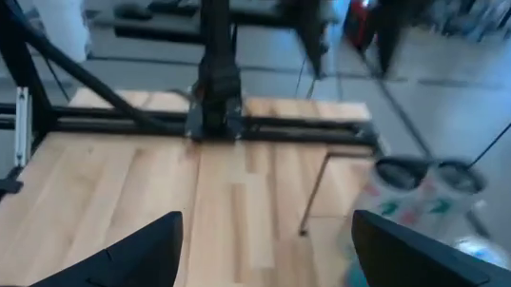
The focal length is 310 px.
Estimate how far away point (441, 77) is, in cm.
295.4
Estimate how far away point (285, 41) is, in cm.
332.1
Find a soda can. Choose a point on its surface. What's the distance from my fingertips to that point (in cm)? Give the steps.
Where the fingertips would meet: at (271, 221), depth ≈ 10.9 cm
Soda can: at (452, 186), depth ≈ 35.4 cm
Ahead = object depth - fingertip depth = 35.4 - 10.9 = 24.5 cm
Right of the fingertips ≈ 23.3 cm
Down from the fingertips ≈ 0.2 cm
Distance = √(ahead² + right² + down²) = √(24.5² + 23.3² + 0.2²) = 33.8 cm
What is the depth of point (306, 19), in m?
0.26
